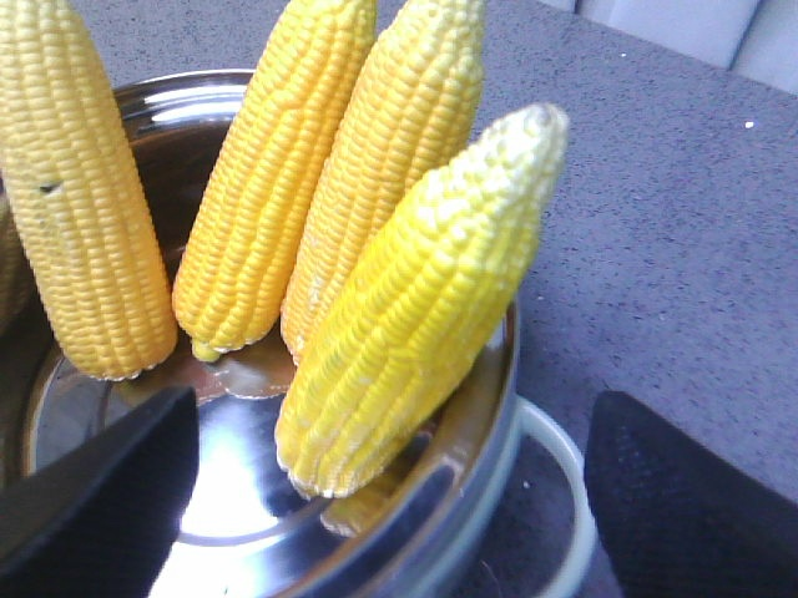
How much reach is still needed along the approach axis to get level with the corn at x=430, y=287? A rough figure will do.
about 0.04 metres
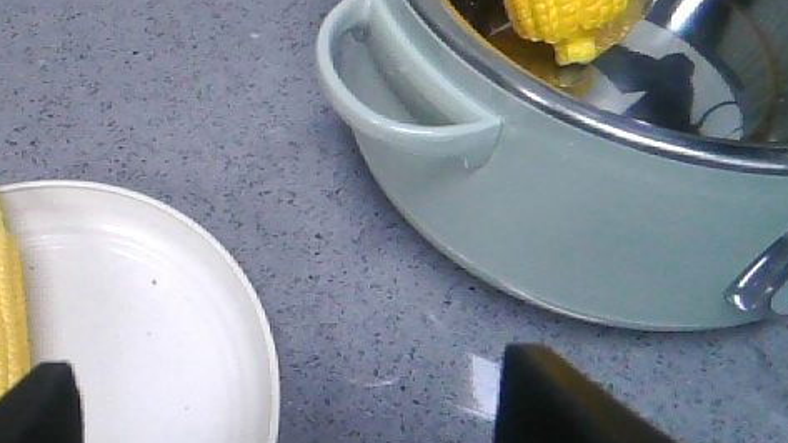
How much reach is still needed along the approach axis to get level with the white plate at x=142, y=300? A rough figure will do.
about 0.21 metres
